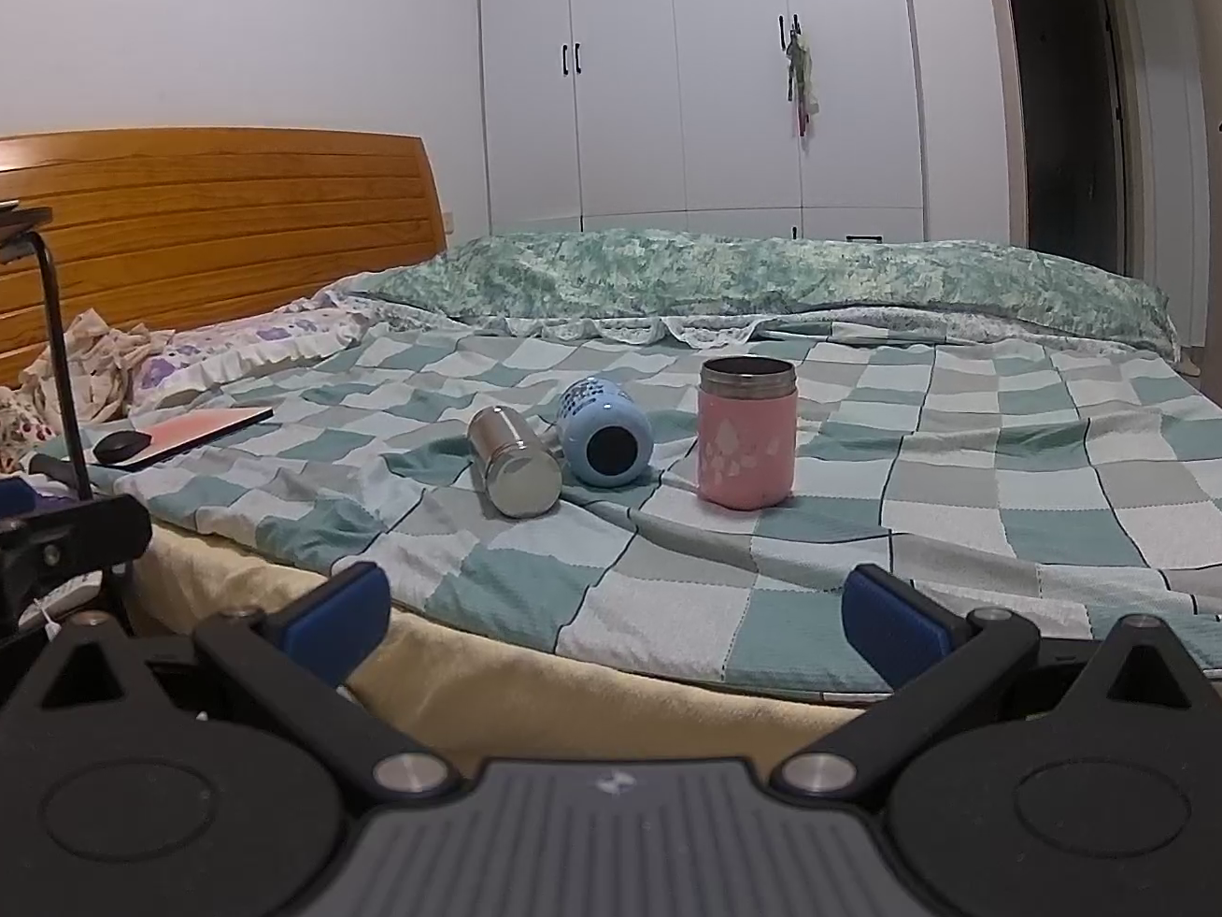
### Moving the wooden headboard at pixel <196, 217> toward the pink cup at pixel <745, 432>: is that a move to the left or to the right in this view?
right

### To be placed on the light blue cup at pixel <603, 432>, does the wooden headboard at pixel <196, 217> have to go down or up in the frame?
down

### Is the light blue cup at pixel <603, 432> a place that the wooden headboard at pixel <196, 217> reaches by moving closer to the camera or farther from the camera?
closer

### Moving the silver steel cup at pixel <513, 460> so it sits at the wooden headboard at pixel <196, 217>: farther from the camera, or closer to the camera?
farther

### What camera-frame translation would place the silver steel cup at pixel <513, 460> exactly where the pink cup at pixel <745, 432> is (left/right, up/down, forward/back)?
right by 18.4 centimetres, up by 2.4 centimetres, back by 2.2 centimetres

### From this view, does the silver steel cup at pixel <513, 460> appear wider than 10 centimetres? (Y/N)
N

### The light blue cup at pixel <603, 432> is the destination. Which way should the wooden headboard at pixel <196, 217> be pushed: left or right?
right

